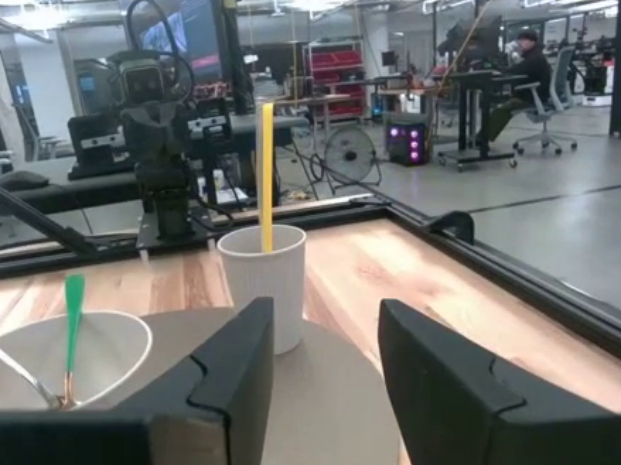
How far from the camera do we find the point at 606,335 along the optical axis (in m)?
0.413

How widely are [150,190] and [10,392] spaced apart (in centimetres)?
40.6

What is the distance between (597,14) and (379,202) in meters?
5.867

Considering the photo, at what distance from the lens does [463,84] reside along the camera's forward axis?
4521 millimetres

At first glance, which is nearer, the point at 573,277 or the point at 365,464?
the point at 365,464

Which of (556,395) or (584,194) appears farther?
(584,194)

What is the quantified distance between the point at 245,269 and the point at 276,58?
4529 mm

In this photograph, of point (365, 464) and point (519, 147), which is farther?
point (519, 147)

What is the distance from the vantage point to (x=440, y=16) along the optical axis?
16.332ft

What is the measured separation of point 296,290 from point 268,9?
4.665 meters

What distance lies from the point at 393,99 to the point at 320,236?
458.5 centimetres

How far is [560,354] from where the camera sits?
1.345 ft

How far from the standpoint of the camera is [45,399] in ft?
1.219

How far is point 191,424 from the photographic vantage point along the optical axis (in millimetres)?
44

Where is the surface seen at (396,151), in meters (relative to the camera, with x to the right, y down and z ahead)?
(0.918, -0.865, 5.002)

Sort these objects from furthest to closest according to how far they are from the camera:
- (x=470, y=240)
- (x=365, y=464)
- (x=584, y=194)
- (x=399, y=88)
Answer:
(x=399, y=88) → (x=584, y=194) → (x=470, y=240) → (x=365, y=464)

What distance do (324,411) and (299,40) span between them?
4.820 metres

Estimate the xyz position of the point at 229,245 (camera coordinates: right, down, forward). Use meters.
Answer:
(-0.079, 0.013, 0.445)

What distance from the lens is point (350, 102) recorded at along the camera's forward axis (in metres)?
4.977

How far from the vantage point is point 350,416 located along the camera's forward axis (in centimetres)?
34.8

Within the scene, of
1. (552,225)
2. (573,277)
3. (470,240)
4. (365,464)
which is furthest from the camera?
(552,225)

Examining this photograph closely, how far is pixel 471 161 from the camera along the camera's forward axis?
4876 millimetres

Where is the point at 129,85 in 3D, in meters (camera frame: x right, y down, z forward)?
(-0.226, -0.183, 0.559)
